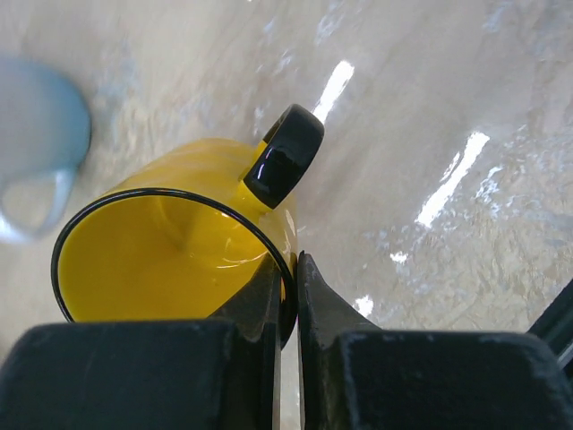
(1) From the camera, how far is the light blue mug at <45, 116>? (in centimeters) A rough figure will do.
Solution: 22 centimeters.
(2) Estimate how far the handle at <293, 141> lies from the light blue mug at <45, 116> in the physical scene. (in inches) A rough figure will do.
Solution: Around 8 inches.
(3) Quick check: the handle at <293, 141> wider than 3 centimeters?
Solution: No.
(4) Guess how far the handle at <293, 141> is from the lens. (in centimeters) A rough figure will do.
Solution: Somewhere near 11 centimeters.
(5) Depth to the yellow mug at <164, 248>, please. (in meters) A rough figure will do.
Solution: The depth is 0.18 meters.
